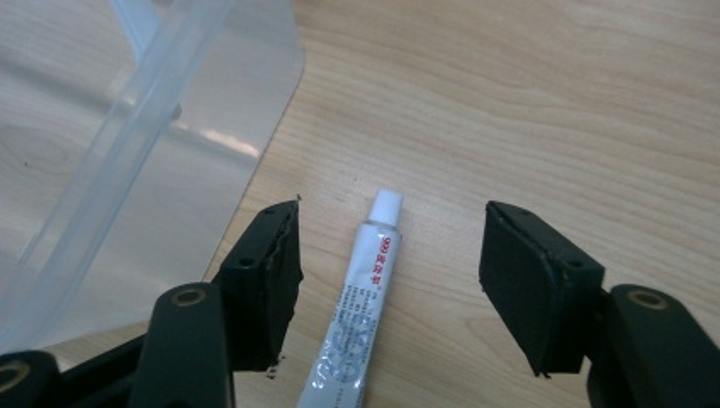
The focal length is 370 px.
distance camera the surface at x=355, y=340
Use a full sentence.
By my estimate, the surface at x=355, y=340 is 16.5 centimetres from the camera.
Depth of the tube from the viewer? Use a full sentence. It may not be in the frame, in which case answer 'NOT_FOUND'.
Looking through the camera, the tube is about 16.7 centimetres away.
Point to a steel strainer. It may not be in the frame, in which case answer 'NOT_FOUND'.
NOT_FOUND
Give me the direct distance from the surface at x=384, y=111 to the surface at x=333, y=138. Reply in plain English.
Straight-line distance, the surface at x=384, y=111 to the surface at x=333, y=138: 3.2 centimetres.
